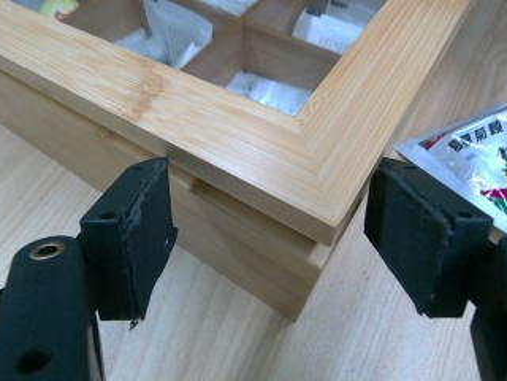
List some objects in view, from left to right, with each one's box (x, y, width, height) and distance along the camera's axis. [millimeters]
- white seed packet: [144, 0, 68, 68], 168 mm
- white seed packet: [227, 71, 85, 45], 154 mm
- white seed packet: [292, 11, 71, 45], 182 mm

